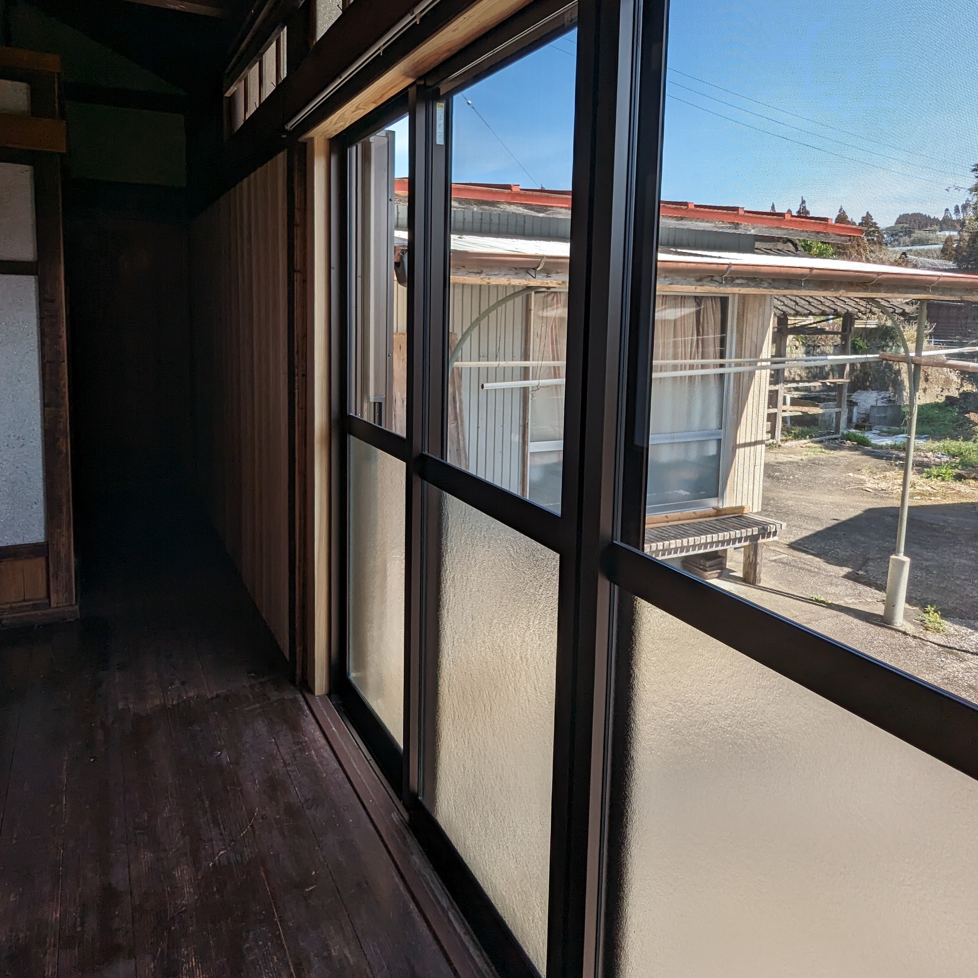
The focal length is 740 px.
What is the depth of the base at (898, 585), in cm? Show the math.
Opposite edges: (901, 554), (892, 625)
True span ≈ 42.0 cm
Apparent span = √((901 - 892)² + (625 - 554)²) = 72 px
Depth = focal length × true span / apparent span = 740 × 42.0 / 72 = 431.7 cm
